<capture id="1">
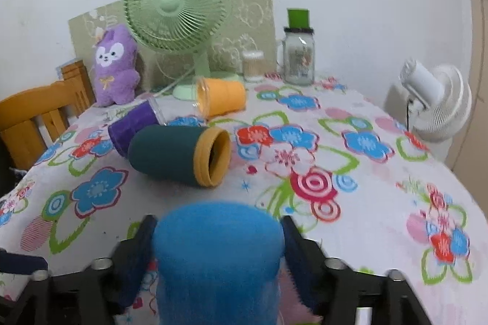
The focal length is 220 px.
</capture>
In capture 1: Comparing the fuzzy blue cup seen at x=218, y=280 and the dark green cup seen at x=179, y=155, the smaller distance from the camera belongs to the fuzzy blue cup.
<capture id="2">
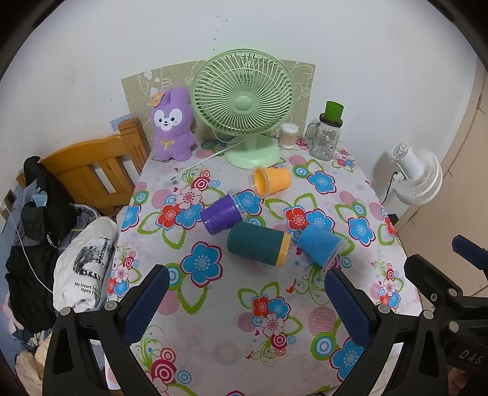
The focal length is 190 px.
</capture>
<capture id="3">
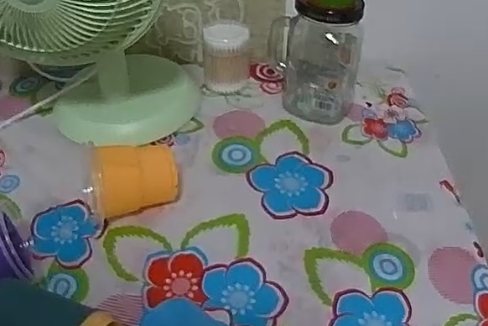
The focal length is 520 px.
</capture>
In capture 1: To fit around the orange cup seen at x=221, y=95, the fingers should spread 6 cm.
